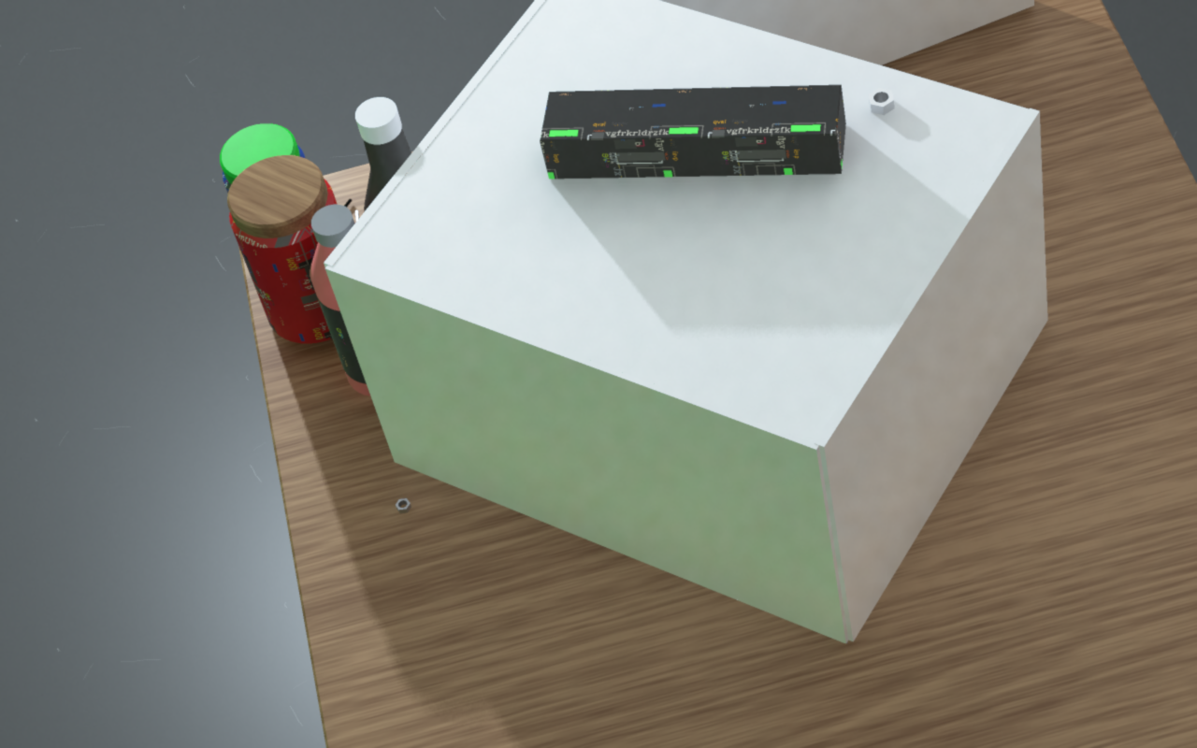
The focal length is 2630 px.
range the box at (694, 132) to the jar at (281, 240) (m) ... 0.4
the point at (738, 591) depth (m) ... 1.8
viewer distance to the jar at (281, 240) (m) ... 1.9
farthest of the nut at (881, 96) and the point at (97, 507) ... point at (97, 507)
distance from camera to the point at (410, 139) (m) ... 3.1
distance camera to the box at (694, 132) (m) ... 1.8
the point at (308, 287) observed depth (m) ... 2.0
dist the point at (811, 485) to the nut at (881, 96) (m) ... 0.3
